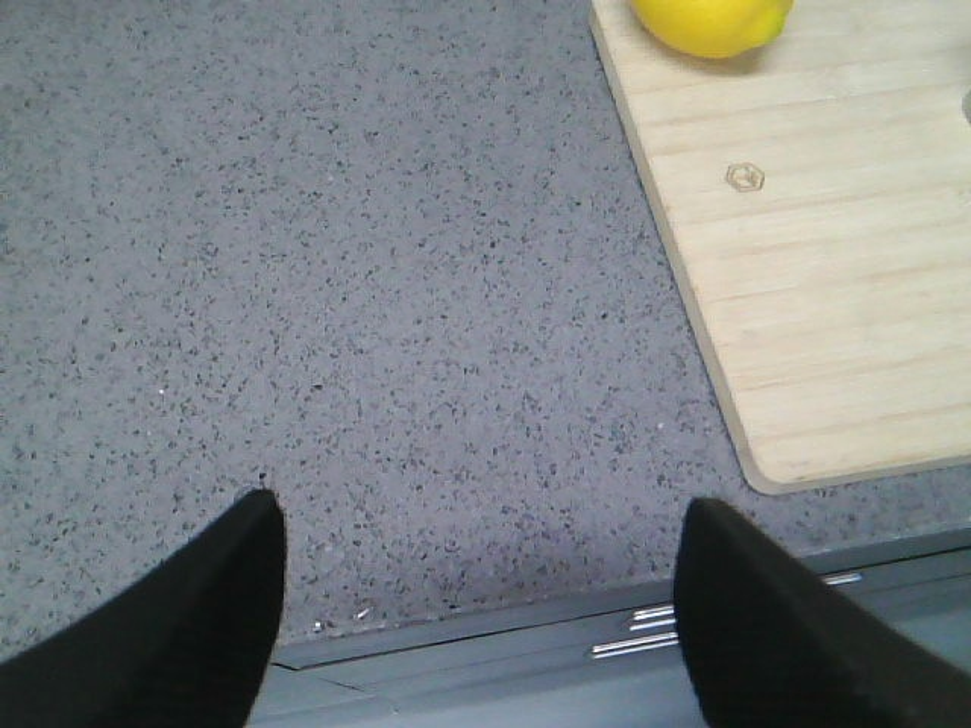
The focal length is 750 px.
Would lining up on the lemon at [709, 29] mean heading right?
yep
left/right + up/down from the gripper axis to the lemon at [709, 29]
right 0.105 metres / up 0.081 metres
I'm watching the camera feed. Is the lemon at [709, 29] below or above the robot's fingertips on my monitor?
above
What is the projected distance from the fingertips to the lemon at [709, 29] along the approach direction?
0.271 metres
